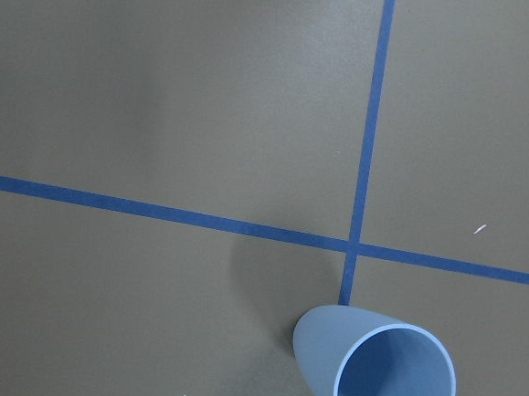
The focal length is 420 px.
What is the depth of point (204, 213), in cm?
32.8
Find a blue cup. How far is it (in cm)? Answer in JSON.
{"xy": [369, 363], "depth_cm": 32.0}
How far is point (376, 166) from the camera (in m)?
0.359
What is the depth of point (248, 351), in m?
0.333
